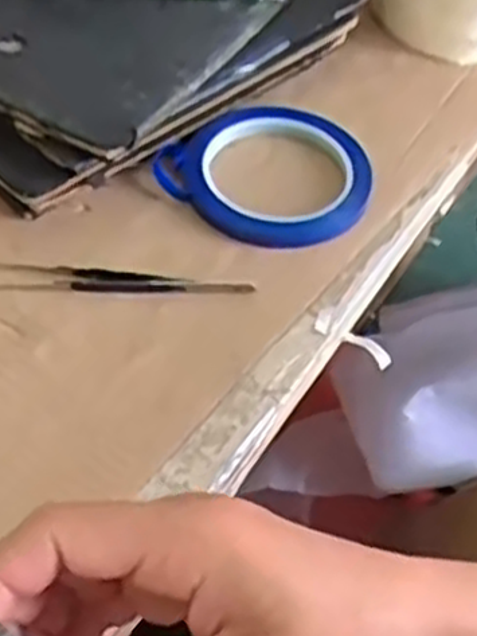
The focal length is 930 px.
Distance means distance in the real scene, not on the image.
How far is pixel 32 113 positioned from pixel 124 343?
124mm

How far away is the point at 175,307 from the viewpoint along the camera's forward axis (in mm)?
459

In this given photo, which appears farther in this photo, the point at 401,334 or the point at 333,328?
the point at 401,334

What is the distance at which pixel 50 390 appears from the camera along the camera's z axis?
426 mm

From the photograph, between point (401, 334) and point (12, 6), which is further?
point (401, 334)

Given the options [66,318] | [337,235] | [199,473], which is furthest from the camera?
[337,235]

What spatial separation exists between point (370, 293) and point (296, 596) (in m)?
0.267

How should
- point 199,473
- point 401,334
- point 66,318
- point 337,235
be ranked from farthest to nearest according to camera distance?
1. point 401,334
2. point 337,235
3. point 66,318
4. point 199,473

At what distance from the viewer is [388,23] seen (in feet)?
2.017

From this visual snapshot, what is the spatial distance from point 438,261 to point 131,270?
3.574 feet

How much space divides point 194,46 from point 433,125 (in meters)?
0.150

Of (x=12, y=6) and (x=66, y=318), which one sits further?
(x=12, y=6)

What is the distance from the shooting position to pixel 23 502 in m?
0.388

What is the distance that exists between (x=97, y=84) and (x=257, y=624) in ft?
1.063

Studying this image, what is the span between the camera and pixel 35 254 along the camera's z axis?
1.567ft

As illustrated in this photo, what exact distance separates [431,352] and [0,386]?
2.208 ft

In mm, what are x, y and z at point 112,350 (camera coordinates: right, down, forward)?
(-60, 16, 442)

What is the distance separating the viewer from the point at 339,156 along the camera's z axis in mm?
538

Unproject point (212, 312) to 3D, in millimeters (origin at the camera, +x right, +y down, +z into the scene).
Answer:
(-13, -2, 458)

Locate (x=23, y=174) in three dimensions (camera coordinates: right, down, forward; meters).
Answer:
(-0.106, -0.069, 0.473)

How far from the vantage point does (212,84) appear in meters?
0.509

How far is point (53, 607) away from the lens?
26.6cm

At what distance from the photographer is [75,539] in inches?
9.39
